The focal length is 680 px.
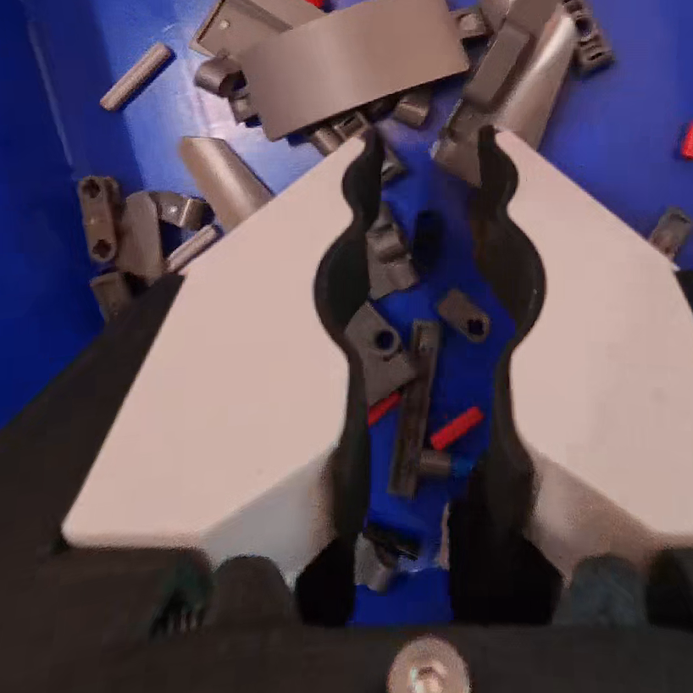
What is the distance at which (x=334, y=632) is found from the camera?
5.8 centimetres

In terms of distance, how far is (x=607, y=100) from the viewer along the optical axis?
16.4 cm

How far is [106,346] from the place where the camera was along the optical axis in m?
0.089

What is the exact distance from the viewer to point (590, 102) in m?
0.165

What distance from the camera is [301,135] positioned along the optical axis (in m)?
0.181

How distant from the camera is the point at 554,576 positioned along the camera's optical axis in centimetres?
17.9

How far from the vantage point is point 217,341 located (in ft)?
0.287

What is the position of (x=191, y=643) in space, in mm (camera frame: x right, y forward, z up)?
(-11, 59, -21)

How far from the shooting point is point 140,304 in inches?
3.68

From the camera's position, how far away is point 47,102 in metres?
0.189
